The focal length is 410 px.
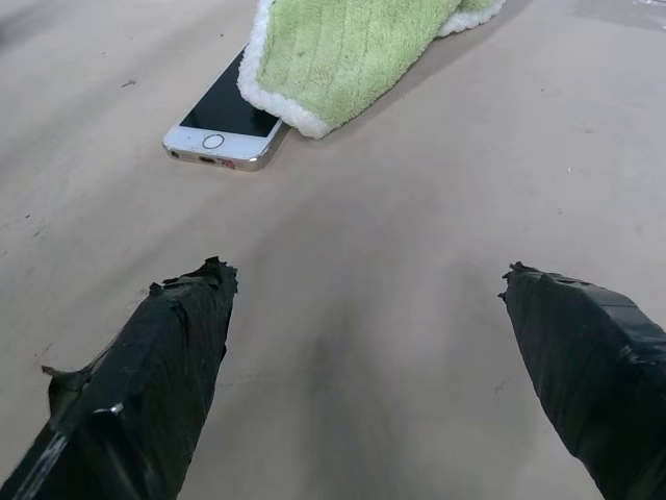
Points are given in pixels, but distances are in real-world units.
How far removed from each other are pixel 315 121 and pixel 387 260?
2.99 inches

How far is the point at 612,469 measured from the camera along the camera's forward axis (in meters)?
0.064

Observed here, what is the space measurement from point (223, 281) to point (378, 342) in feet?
0.172

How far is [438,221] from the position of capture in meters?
0.148

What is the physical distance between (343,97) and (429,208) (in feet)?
0.223

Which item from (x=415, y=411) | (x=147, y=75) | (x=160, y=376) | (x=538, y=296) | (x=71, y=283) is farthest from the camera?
(x=147, y=75)

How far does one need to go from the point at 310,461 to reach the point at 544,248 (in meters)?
0.099

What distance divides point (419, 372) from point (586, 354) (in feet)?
0.176

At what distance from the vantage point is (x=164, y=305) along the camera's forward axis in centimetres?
7.3

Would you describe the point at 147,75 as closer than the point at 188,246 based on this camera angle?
No

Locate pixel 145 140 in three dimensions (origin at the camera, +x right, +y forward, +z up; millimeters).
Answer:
(-91, 204, 54)

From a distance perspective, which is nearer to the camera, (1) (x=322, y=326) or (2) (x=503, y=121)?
(1) (x=322, y=326)

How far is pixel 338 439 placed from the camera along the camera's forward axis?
0.109 m

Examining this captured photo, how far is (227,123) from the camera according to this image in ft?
0.628

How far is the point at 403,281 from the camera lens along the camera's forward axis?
13.5 centimetres

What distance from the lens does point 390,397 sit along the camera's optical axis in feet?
0.372

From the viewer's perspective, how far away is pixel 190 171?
18.4cm

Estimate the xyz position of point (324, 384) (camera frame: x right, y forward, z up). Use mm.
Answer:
(-1, 117, -39)

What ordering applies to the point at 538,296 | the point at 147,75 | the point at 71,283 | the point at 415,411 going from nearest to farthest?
the point at 538,296, the point at 415,411, the point at 71,283, the point at 147,75

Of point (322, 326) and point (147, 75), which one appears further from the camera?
point (147, 75)

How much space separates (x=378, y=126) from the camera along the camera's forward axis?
0.183 metres

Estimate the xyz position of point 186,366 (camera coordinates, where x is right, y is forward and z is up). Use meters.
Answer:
(-0.024, 0.071, -0.020)

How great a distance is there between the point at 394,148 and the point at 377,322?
0.081 m
